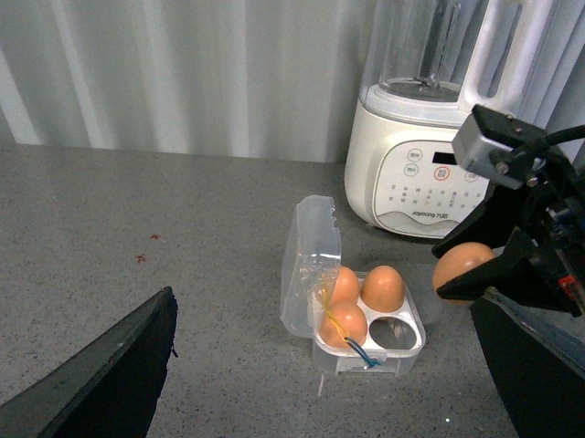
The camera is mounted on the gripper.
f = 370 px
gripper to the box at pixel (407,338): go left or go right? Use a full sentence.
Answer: Compared with the jaws, the box at pixel (407,338) is off to the right.
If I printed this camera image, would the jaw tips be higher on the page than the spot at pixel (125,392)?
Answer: Yes.
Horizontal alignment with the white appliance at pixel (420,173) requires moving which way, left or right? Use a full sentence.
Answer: Compared with the jaws, the white appliance at pixel (420,173) is off to the right.
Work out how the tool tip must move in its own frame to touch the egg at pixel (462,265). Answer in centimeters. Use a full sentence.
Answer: The hand-frame displacement from the fingertips to the egg at pixel (462,265) is 11.2 centimetres to the right, 8.5 centimetres down and 13.1 centimetres forward.
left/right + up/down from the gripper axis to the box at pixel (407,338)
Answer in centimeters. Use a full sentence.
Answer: In the gripper's own frame, pointing the fingers straight at the box at pixel (407,338) calls for a shift of 9.3 centimetres to the right and 17.9 centimetres down.
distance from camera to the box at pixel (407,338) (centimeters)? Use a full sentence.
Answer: The range from the camera to the box at pixel (407,338) is 32.1 centimetres.
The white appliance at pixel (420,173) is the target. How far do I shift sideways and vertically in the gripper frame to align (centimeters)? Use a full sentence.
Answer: Aligning the claw with the white appliance at pixel (420,173) in the end effector's frame takes 14.7 centimetres to the right and 9.7 centimetres down.
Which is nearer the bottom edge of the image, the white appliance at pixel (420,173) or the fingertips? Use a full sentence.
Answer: The fingertips are closer to the bottom edge than the white appliance at pixel (420,173).
